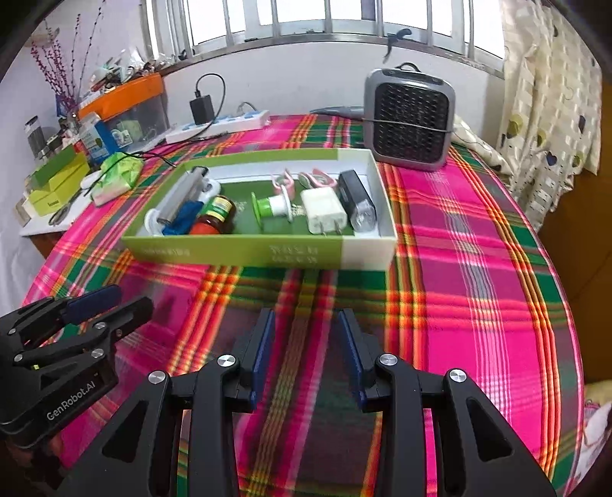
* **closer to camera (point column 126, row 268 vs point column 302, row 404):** point column 302, row 404
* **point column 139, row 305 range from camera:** 124 millimeters
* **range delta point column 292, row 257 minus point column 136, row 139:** -324 millimeters
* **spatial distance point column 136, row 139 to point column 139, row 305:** 651 millimeters
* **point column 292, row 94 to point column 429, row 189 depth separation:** 297 millimeters
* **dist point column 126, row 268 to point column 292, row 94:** 599 millimeters
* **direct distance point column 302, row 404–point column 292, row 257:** 100 millimeters
